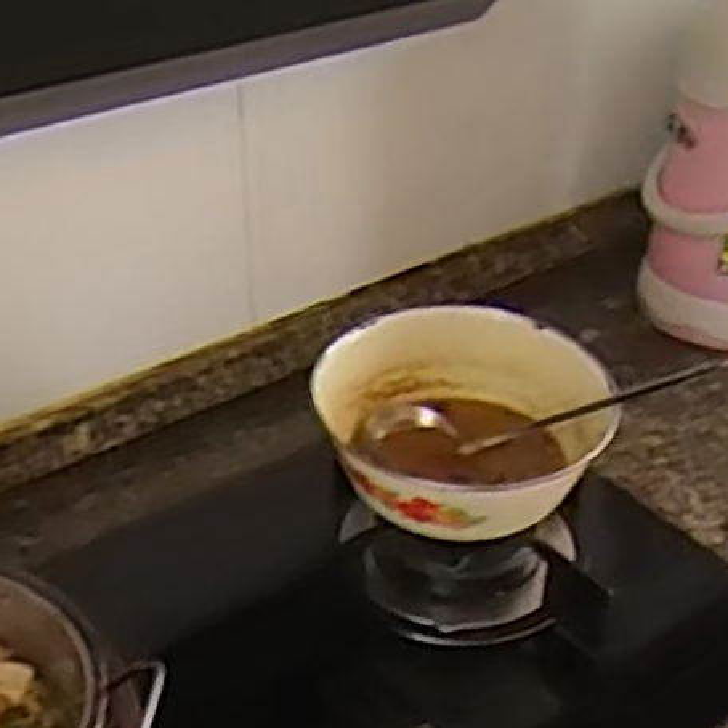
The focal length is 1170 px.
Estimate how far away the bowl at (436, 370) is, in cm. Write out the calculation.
Opposite edges: (314, 411), (622, 411)
True size ≈ 21.5 cm
Apparent size = 622 - 314 = 308 px
Depth = focal length * true size / apparent size = 1170 * 21.5 / 308 = 81.7 cm
